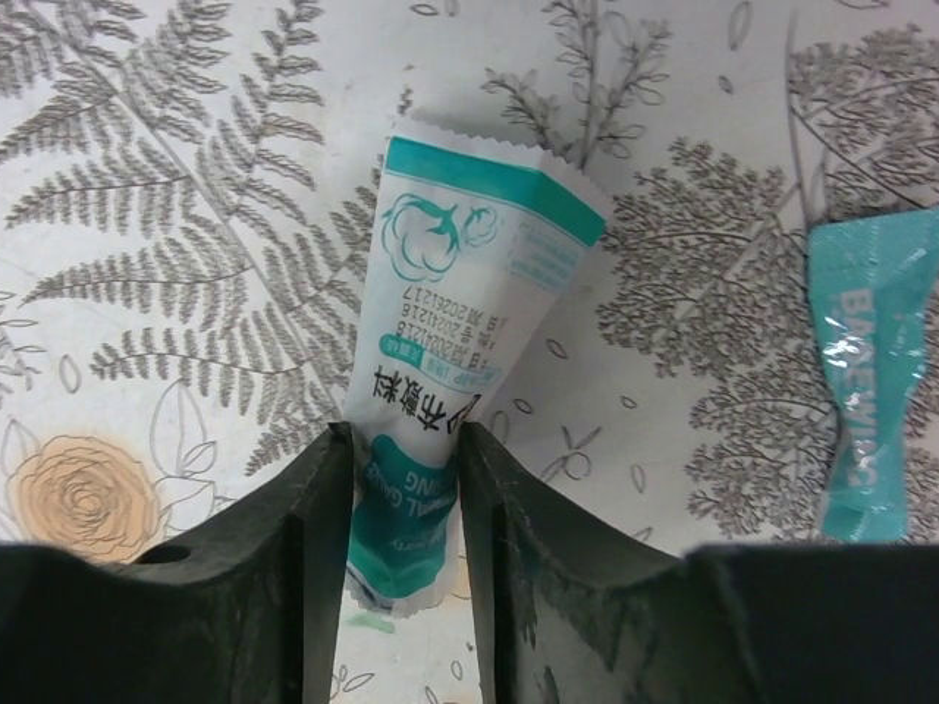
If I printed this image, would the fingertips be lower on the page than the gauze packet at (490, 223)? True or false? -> True.
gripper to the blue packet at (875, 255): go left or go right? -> Right.
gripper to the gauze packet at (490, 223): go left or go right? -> Right.
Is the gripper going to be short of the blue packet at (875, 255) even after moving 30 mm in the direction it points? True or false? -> False.
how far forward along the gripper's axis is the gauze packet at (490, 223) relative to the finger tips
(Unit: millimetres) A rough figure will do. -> 14 mm.
